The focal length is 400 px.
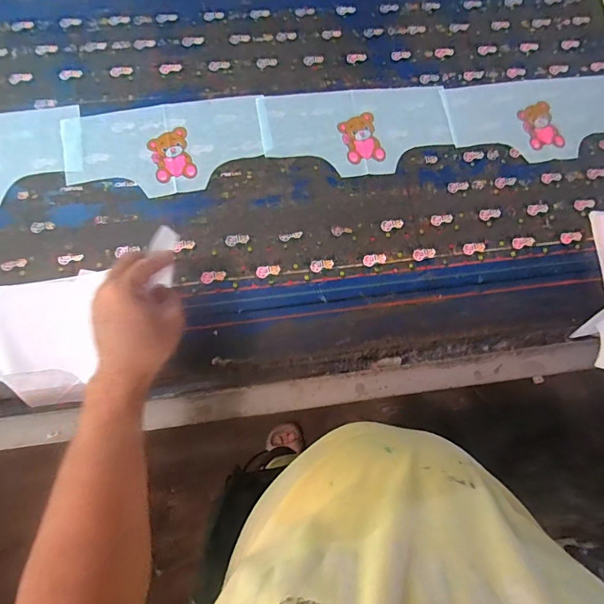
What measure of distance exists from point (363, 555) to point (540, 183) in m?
0.604

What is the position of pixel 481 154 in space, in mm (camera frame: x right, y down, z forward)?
(285, -234, 632)

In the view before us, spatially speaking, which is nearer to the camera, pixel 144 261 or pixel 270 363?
pixel 144 261

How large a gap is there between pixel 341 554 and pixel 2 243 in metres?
0.580

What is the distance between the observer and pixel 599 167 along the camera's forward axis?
0.639 m

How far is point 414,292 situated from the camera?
0.564m

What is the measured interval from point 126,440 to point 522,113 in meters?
0.740

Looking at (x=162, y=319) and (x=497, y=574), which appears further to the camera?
(x=162, y=319)

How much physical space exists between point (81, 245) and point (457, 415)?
1611 mm

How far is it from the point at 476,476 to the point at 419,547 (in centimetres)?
11.9

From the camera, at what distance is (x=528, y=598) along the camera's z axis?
244mm

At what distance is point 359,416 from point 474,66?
108.1cm

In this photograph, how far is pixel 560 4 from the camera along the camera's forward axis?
2.405 ft

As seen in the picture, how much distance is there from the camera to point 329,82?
0.649 m

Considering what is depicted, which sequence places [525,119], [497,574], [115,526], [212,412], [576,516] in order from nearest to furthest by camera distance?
[497,574] < [115,526] < [212,412] < [525,119] < [576,516]

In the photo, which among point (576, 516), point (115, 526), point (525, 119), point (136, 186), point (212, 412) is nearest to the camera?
point (115, 526)

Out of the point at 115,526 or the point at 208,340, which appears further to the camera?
the point at 208,340

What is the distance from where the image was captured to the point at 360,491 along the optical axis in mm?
343

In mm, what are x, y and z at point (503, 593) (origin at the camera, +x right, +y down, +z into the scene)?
(127, 183, 250)

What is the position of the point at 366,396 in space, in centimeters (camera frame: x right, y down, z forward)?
(8.8, 12.9, 54.1)

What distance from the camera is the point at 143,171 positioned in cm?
58.9

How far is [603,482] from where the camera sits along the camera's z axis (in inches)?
54.60

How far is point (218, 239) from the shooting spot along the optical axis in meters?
0.568
